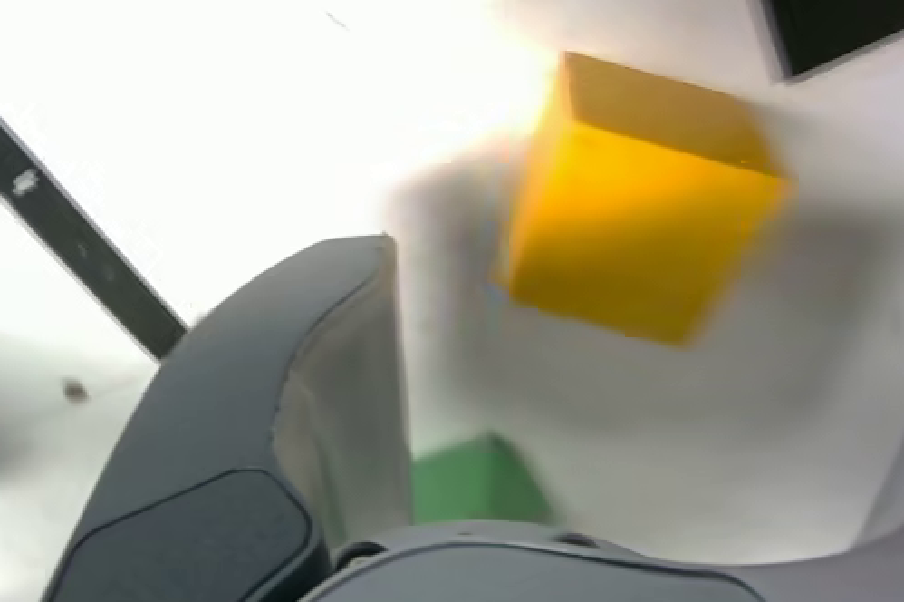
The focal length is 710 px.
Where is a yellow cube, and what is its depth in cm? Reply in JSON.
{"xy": [636, 209], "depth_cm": 12.8}
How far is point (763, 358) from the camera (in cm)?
19.0
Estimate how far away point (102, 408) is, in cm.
24.8
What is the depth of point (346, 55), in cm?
16.0
